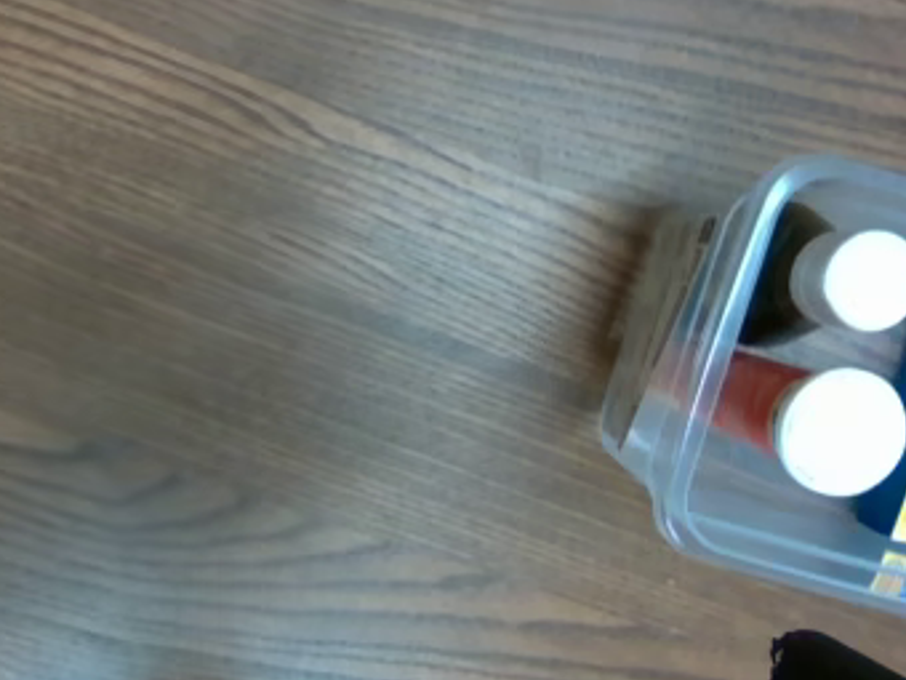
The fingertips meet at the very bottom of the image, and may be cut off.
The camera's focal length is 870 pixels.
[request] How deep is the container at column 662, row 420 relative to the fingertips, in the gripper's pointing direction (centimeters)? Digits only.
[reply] 17.4
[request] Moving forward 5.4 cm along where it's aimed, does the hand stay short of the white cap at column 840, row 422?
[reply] Yes.
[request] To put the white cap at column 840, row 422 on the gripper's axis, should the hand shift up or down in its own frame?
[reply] down
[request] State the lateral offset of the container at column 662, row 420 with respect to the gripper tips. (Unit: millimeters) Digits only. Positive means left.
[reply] -102
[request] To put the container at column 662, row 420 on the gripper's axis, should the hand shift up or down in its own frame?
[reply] down
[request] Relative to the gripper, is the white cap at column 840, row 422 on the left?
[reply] No.
